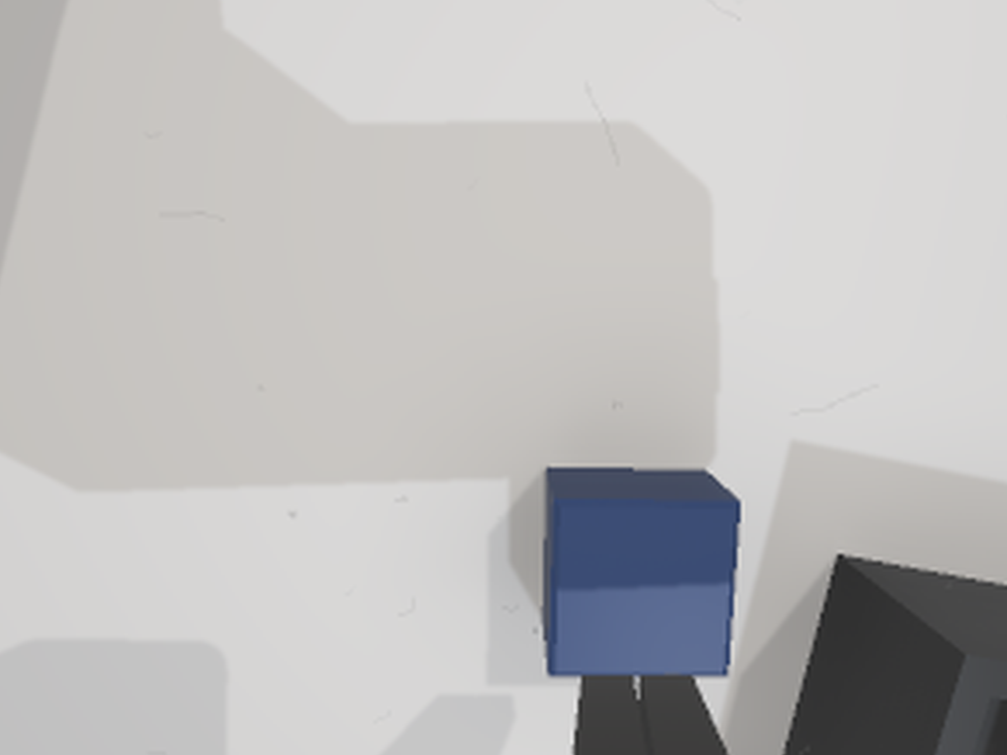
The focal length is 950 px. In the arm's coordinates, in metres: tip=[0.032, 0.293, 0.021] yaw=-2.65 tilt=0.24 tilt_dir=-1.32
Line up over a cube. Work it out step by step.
Cube: pixel (638, 573)
Spot straight below the gripper: (611, 613)
Gap right in the image ≈ 0.005 m
Gap up in the image ≈ 0.007 m
Image right, in the arm's axes = (cos(yaw), sin(yaw)) = (cos(-2.65), sin(-2.65)) = (-0.882, -0.472)
Image up, in the arm's axes = (-sin(yaw), cos(yaw)) = (0.472, -0.882)
Move = gap right × image right + gap up × image up = 0.005 × (-0.882, -0.472) + 0.007 × (0.472, -0.882) = (-0.001, -0.009) m
Goal = tip + move = (0.032, 0.293) + (-0.001, -0.009) = (0.031, 0.284) m
Length of the move = √((-0.001)² + (-0.009)²) = 0.009 m
Lined up before moving (within 0.02 m)? 0.009 < 0.02, so yes
